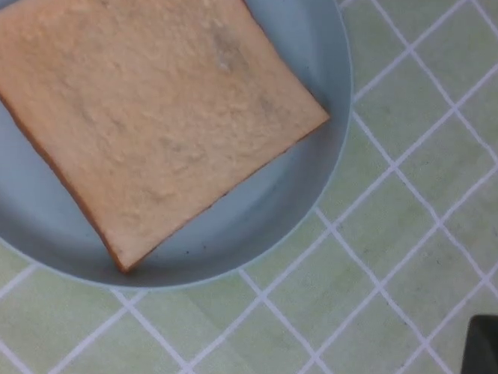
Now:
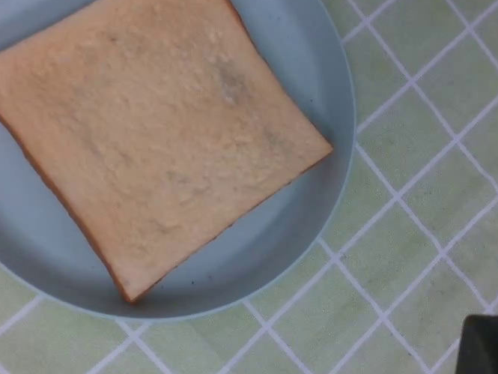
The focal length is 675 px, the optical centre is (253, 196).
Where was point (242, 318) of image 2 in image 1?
[237, 287]
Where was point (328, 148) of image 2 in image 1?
[324, 116]
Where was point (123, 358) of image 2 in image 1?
[118, 327]
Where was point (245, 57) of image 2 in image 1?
[240, 22]
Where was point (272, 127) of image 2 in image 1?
[268, 94]
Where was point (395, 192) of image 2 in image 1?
[392, 161]
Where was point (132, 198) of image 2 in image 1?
[126, 166]
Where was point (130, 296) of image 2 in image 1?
[124, 265]
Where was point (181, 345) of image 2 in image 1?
[176, 314]
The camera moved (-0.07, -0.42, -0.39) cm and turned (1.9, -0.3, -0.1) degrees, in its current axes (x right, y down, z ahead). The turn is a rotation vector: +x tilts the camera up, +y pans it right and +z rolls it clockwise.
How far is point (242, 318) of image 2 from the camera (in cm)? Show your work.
Match in image 1: (237, 287)
Lens distortion: small
Without the rotation = (237, 287) rotated by (-1.9, 0.3, 0.1) degrees = (240, 310)
Disparity in y = 310 - 318 = -8 px, too small to triangulate
Estimated depth ≈ 31.9 cm
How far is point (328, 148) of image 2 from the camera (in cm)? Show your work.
Match in image 1: (324, 116)
Lens distortion: small
Without the rotation = (324, 116) rotated by (-1.9, 0.3, 0.1) degrees = (327, 139)
Disparity in y = 139 - 148 = -9 px, too small to triangulate
Estimated depth ≈ 32.2 cm
